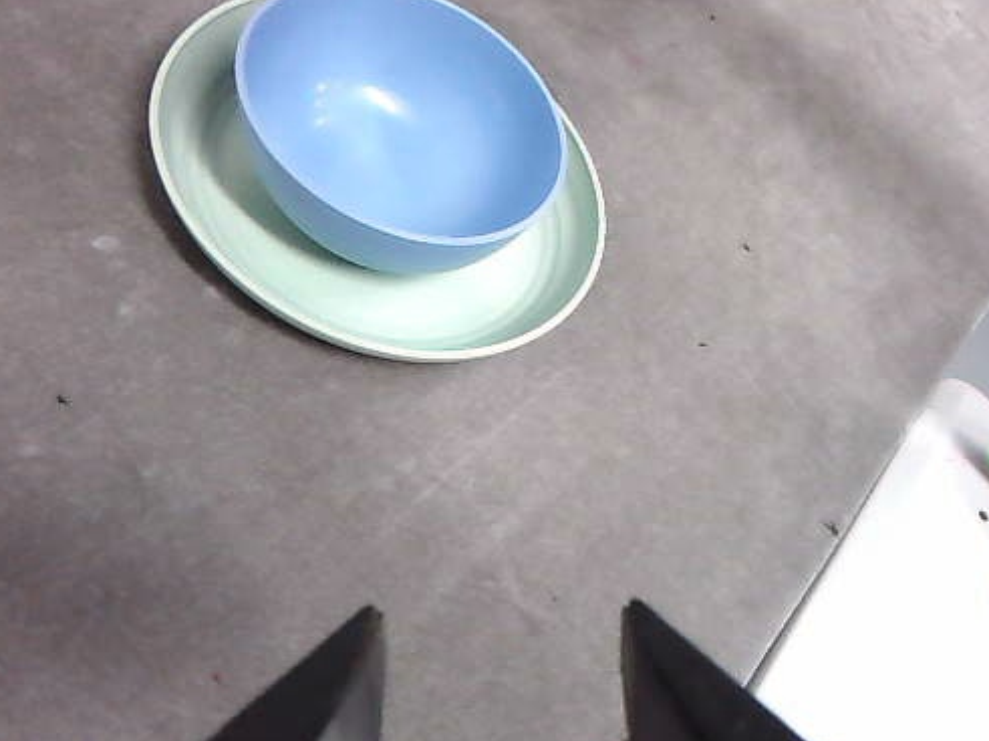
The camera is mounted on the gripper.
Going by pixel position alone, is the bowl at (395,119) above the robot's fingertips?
yes
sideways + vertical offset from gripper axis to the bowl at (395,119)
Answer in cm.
5.3 cm to the left, then 4.9 cm up
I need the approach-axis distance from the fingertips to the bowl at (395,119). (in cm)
34.5 cm
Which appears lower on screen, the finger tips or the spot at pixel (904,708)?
the spot at pixel (904,708)
